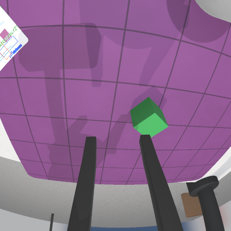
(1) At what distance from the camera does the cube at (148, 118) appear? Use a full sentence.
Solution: The distance from the camera to the cube at (148, 118) is 16.2 centimetres.
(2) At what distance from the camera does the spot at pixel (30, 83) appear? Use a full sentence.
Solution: The distance from the camera to the spot at pixel (30, 83) is 15.7 centimetres.
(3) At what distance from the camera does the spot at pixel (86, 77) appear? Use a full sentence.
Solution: The distance from the camera to the spot at pixel (86, 77) is 15.9 centimetres.
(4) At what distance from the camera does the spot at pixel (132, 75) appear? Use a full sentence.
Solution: The distance from the camera to the spot at pixel (132, 75) is 16.0 centimetres.
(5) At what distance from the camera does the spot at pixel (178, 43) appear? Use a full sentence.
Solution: The distance from the camera to the spot at pixel (178, 43) is 13.9 centimetres.
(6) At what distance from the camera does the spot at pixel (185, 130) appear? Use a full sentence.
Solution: The distance from the camera to the spot at pixel (185, 130) is 22.0 centimetres.
